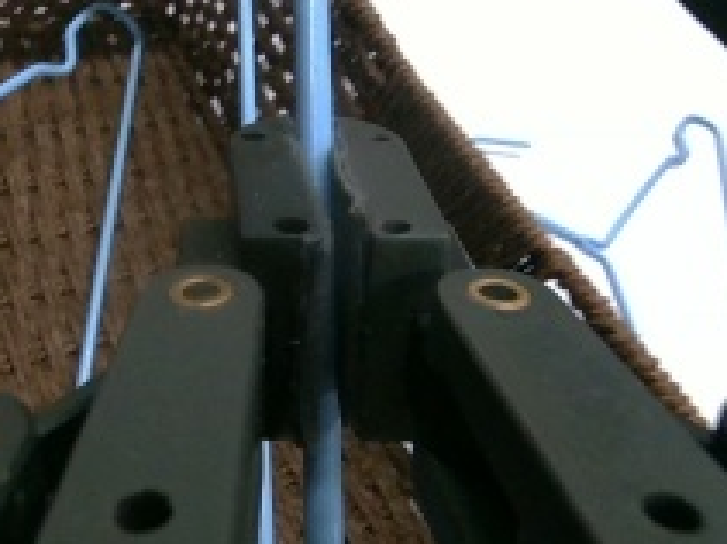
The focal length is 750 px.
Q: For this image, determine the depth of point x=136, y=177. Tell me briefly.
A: Along the camera's viewing axis, point x=136, y=177 is 320 millimetres out.
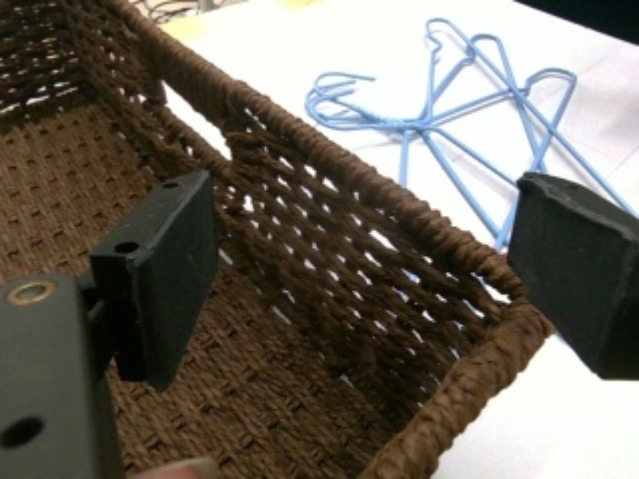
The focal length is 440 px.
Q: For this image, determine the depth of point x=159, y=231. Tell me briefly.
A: Along the camera's viewing axis, point x=159, y=231 is 80 millimetres out.
